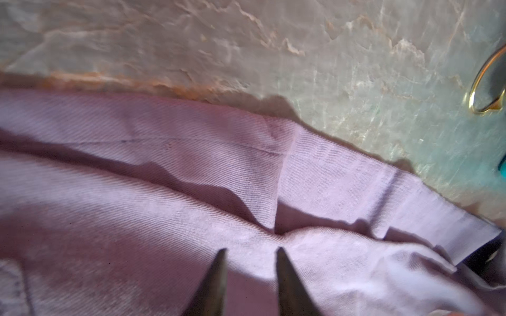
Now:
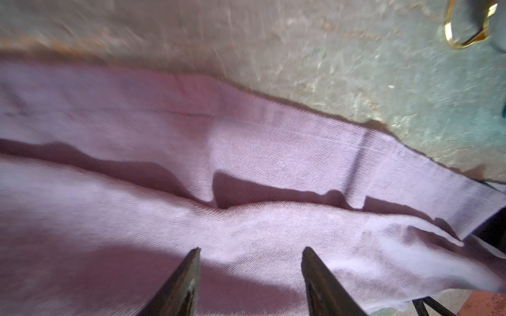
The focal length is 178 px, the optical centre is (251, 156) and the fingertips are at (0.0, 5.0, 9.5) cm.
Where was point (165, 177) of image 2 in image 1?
[234, 201]
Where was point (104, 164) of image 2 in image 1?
[186, 186]
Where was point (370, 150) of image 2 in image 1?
[399, 188]
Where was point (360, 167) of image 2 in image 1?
[388, 202]
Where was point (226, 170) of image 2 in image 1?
[280, 197]
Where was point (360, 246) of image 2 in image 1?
[376, 271]
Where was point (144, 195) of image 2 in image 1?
[220, 217]
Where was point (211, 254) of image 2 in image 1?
[257, 273]
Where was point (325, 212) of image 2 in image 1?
[353, 238]
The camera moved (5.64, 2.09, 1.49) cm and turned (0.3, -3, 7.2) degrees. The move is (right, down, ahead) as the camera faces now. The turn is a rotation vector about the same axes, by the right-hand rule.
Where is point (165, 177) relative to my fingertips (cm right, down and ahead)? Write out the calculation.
Same point in image 1: (234, 201)
Lens distortion: small
With the camera's turn undone = (234, 201) rotated by (-0.3, 3, -7.2) degrees = (249, 203)
Parallax in x = 249 - 165 = 84 px
Pixels from centre = 249 - 251 = -2 px
Depth = (focal length * move right - pixels from centre * move ahead) / parallax = (178 * 5.64 - (-2) * 1.49) / 84 = (1003.92 - (-2.98)) / 84 = 1006.9 / 84 = 12.0 cm
Right of the camera = (x - centre x) * depth / focal length = (165 - 251) * 12.0 / 178 = -5.8 cm
Down from the camera = (y - centre y) * depth / focal length = (177 - 156) * 12.0 / 178 = 1.4 cm
Offset = (right, down, depth) - fingertips = (-5.8, 1.4, 12.0) - (0.0, 5.0, 9.5) = (-5.8, -3.6, 2.5) cm
Would the fingertips close on that exact spot? no
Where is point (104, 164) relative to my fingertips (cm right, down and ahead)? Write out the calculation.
Same point in image 1: (186, 186)
Lens distortion: small
With the camera's turn undone = (186, 186) rotated by (-0.3, 3, -7.2) degrees = (201, 194)
Parallax in x = 201 - 104 = 97 px
Pixels from centre = 201 - 251 = -50 px
Depth = (focal length * move right - pixels from centre * move ahead) / parallax = (178 * 5.64 - (-50) * 1.49) / 97 = (1003.92 - (-74.5)) / 97 = 1078.42 / 97 = 11.1 cm
Right of the camera = (x - centre x) * depth / focal length = (104 - 251) * 11.1 / 178 = -9.2 cm
Down from the camera = (y - centre y) * depth / focal length = (164 - 156) * 11.1 / 178 = 0.5 cm
Offset = (right, down, depth) - fingertips = (-9.2, 0.5, 11.1) - (0.0, 5.0, 9.5) = (-9.2, -4.5, 1.6) cm
Would the fingertips close on that exact spot? no
